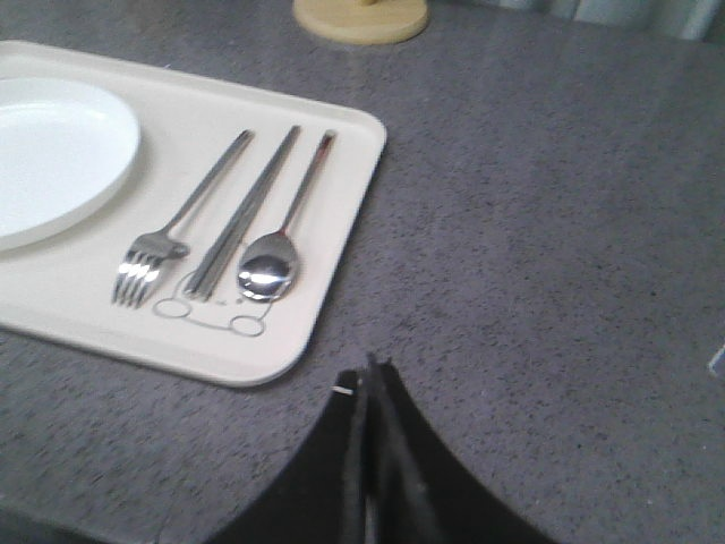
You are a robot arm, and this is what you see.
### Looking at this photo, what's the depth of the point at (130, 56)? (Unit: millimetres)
approximately 531 mm

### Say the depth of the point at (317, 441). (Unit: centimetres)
approximately 8.4 cm

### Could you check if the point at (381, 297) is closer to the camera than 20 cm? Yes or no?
no

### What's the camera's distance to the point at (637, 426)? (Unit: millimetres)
approximately 303 mm

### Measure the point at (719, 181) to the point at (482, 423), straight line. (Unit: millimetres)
approximately 320 mm

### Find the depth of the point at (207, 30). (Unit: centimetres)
approximately 57.8 cm

